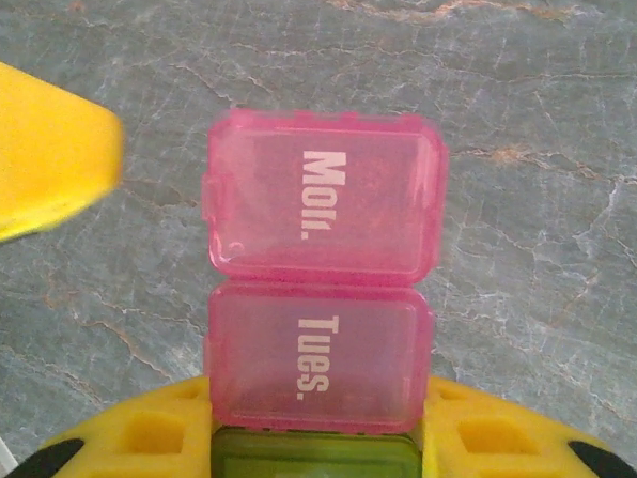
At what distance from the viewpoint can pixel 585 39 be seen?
0.252m

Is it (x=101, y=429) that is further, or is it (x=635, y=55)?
(x=635, y=55)

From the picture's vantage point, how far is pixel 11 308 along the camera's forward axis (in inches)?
12.31

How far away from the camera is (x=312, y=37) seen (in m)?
0.300

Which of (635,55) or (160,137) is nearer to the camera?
(635,55)

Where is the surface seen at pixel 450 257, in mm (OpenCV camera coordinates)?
(77, 11, 244)

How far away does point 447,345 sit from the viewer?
0.234 meters

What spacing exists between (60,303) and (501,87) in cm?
33.7

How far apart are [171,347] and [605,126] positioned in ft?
0.980

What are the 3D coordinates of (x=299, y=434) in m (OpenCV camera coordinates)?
(-0.003, 0.035, 0.075)

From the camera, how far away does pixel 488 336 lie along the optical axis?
0.230 meters

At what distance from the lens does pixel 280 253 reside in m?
0.070

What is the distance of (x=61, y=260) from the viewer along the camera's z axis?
311mm

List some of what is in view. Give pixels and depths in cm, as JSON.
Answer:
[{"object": "containers", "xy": [322, 294], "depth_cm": 7.1}, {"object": "grey veined table", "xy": [555, 123], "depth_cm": 24.6}]

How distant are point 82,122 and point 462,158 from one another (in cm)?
21.8

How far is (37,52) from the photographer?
0.366m

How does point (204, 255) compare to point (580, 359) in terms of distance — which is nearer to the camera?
point (580, 359)
